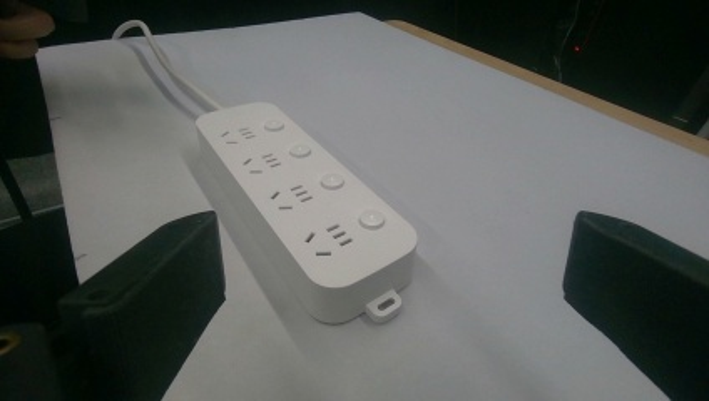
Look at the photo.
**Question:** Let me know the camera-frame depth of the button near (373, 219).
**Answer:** Around 8.2 in.

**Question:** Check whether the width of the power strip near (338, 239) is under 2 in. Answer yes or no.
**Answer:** No.

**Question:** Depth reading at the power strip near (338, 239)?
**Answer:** Around 7.7 in.

